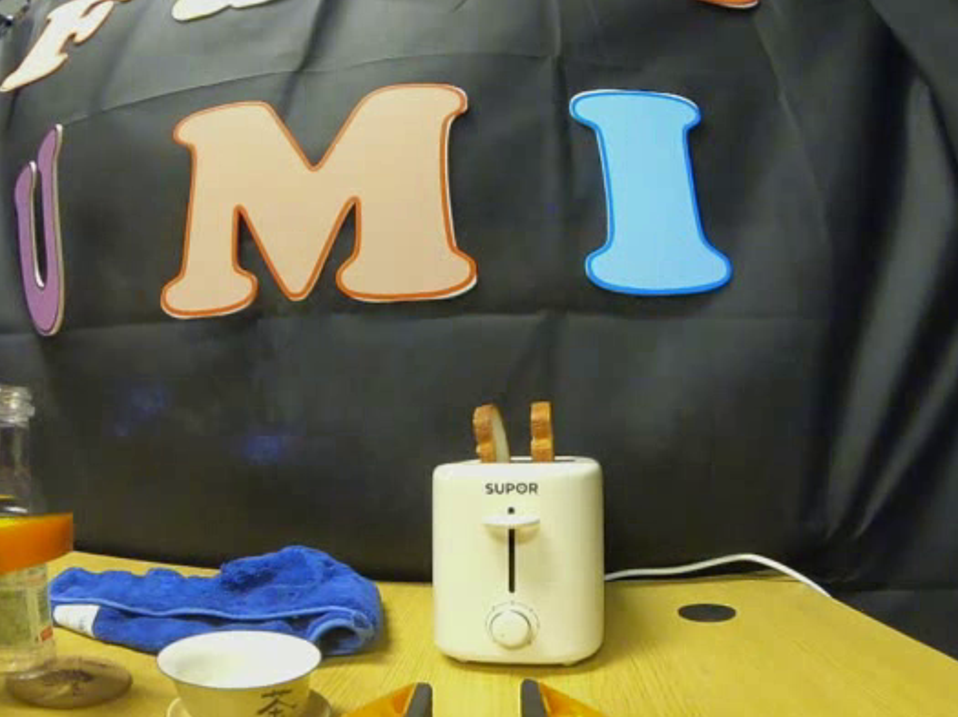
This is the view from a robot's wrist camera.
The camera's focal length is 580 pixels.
Quick check: the white toaster wider than 60 millimeters?
=> Yes
In three-dimensional space, how far apart are the blue cloth at (x=291, y=592) and the white teacup at (x=241, y=670), in millimetres? Just the number.
=> 181
Farther one, the blue cloth or the white teacup at (x=241, y=670)?
=> blue cloth
please estimate depth for the white toaster
Report lengths in millimetres. Just the number.
=> 401
How much is the distance from the round coaster at (x=81, y=683) to the white toaster at (x=519, y=509), in millimetres? Just the number.
=> 351
Estimate the distance from the camera to the round coaster at (x=81, y=683). Report lengths in millimetres. Just the number.
=> 299
